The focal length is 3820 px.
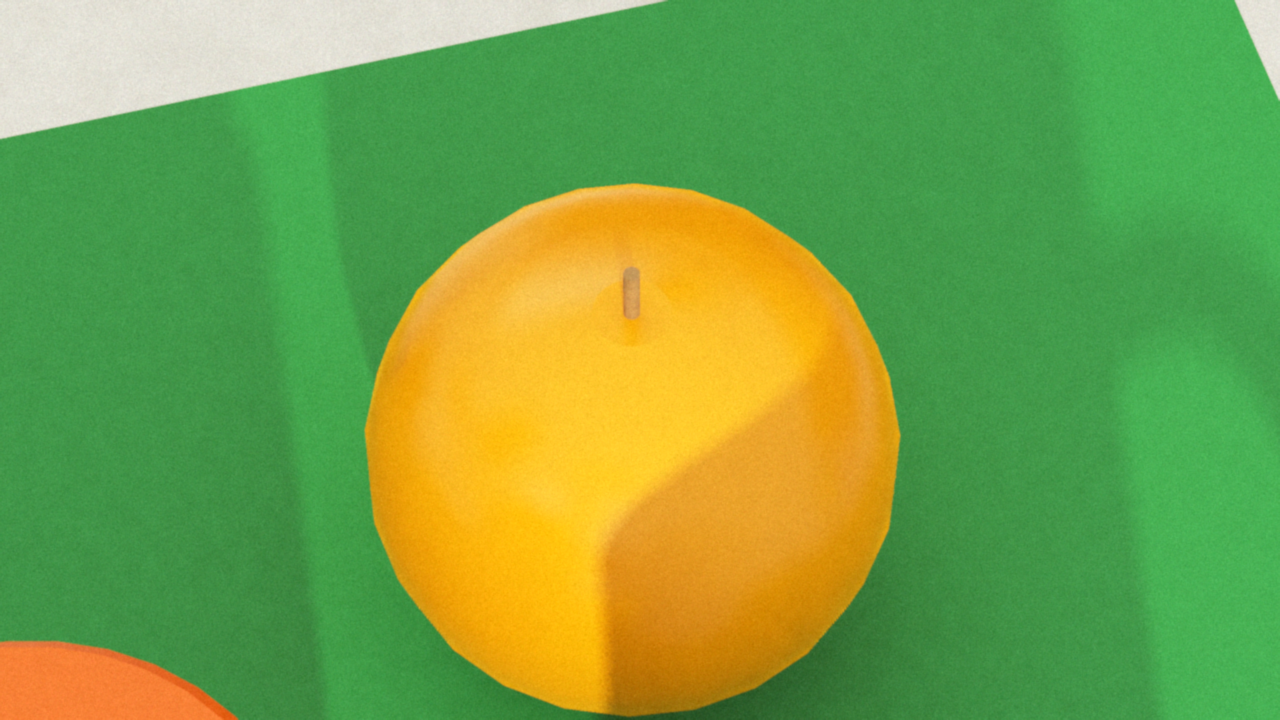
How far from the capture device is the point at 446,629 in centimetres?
58.4

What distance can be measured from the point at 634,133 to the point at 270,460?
9.2 cm

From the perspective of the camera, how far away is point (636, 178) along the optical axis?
0.67 m

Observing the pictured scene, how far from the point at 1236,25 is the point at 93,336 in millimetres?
213

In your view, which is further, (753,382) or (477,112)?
(477,112)

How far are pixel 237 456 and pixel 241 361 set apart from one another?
0.02m

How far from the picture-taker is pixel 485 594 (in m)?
0.57

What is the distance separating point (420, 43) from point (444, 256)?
1163 mm

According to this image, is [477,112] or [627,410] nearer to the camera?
[627,410]

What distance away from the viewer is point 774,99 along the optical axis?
68.4cm

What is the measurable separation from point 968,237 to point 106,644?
16.6 cm

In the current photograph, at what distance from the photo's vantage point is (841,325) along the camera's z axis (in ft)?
1.90

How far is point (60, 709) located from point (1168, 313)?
0.24m

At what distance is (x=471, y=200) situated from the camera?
0.67 meters

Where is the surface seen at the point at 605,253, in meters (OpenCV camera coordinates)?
(-0.005, -0.016, 0.573)

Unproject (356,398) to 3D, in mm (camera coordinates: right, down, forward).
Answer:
(-48, 7, 649)

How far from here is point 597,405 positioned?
55.9 cm

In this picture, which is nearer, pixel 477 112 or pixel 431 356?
pixel 431 356

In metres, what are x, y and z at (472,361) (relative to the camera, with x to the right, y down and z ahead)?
(-0.025, 0.000, 0.568)

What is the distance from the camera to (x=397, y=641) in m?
0.62

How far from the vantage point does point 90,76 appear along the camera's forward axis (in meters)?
1.81
